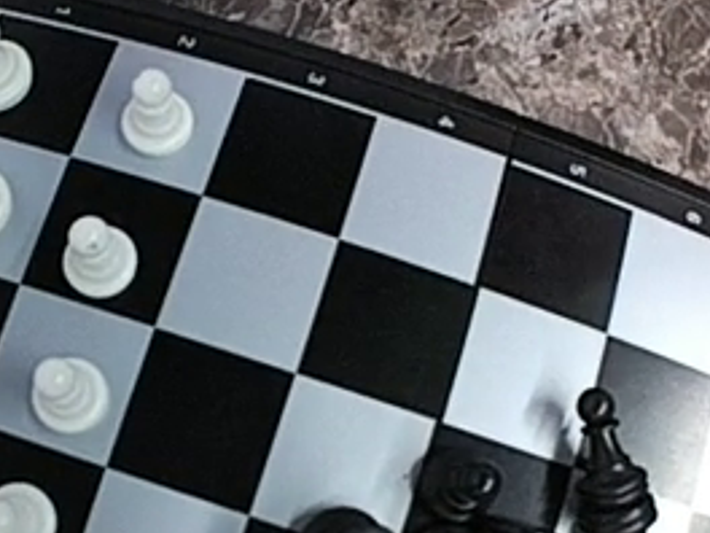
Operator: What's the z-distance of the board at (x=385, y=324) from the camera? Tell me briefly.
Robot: The board at (x=385, y=324) sits 7.9 inches from the camera.
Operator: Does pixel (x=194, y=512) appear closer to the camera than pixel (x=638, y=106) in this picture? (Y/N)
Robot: Y
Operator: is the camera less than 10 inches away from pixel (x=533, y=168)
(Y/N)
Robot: Y
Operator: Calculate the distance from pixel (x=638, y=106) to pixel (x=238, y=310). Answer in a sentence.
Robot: Pixel (x=238, y=310) lies at a distance from pixel (x=638, y=106) of about 4.9 inches.
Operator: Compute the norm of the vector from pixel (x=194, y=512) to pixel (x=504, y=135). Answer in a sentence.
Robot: Pixel (x=504, y=135) lies at a distance from pixel (x=194, y=512) of about 4.4 inches.
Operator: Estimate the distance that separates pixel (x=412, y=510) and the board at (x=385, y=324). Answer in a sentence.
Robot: In the real scene, pixel (x=412, y=510) and the board at (x=385, y=324) are separated by 1.6 inches, point to point.
